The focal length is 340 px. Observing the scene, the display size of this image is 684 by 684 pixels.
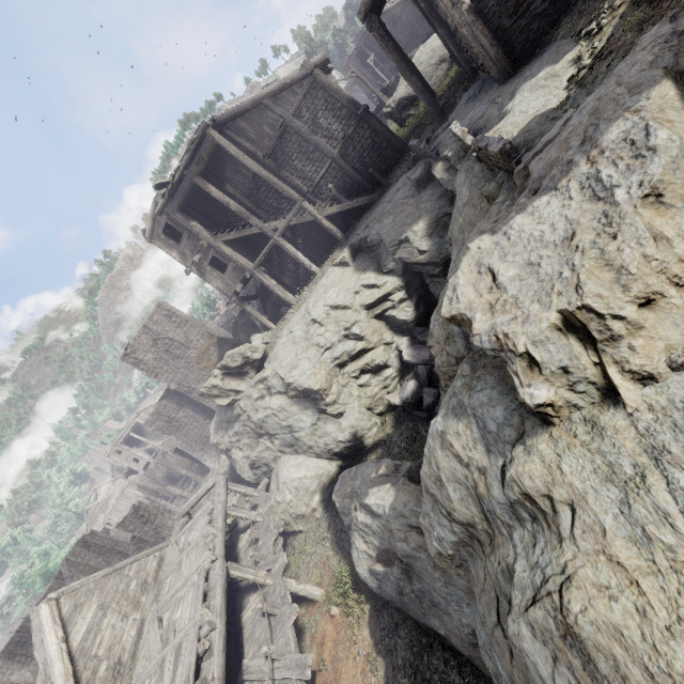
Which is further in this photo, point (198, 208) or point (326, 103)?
point (198, 208)

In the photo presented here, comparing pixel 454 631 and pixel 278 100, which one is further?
pixel 278 100

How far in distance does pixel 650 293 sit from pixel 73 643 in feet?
48.6

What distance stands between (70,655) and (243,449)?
35.3ft

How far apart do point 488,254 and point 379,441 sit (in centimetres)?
1246

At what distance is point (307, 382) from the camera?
15.4m

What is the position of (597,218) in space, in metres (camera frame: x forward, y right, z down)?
(3.00, 2.25, -1.08)

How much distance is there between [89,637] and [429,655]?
9612mm

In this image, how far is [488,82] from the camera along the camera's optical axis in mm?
12430

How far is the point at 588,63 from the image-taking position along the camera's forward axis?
267 inches

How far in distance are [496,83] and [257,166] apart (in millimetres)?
10795

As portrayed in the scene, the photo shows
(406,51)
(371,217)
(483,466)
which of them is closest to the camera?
(483,466)

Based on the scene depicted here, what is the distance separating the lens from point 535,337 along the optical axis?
2801 millimetres

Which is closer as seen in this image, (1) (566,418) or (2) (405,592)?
(1) (566,418)

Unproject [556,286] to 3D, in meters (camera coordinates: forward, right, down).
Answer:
(2.90, 1.82, -0.47)

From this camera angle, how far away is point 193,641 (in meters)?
9.00

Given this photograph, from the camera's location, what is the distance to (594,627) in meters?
2.00

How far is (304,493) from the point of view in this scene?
1594cm

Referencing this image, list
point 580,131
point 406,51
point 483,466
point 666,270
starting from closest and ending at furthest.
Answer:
point 666,270
point 483,466
point 580,131
point 406,51

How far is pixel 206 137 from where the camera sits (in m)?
16.3

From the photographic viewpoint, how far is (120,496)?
53.0 meters

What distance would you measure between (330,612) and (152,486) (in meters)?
45.0

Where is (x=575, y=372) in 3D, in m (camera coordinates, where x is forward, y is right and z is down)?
(2.70, 1.84, 0.24)
